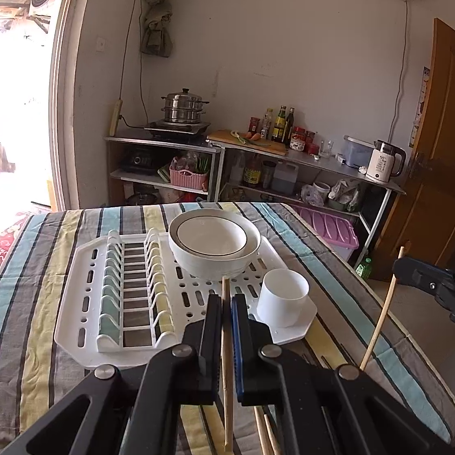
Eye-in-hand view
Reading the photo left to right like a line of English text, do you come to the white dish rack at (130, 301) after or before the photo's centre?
before
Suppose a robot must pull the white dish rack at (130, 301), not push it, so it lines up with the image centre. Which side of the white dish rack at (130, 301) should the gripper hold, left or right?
right
